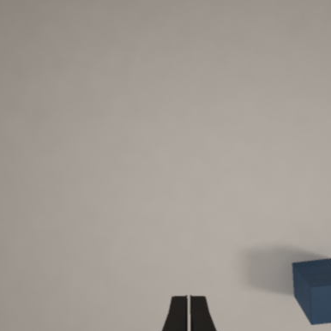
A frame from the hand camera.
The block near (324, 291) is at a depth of 10.1 inches.
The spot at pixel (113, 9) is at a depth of 10.9 inches.
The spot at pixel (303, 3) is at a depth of 10.2 inches.
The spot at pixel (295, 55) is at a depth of 10.5 inches.
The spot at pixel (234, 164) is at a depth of 11.5 inches.
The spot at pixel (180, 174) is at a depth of 11.8 inches.
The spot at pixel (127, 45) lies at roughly 11.1 inches from the camera.
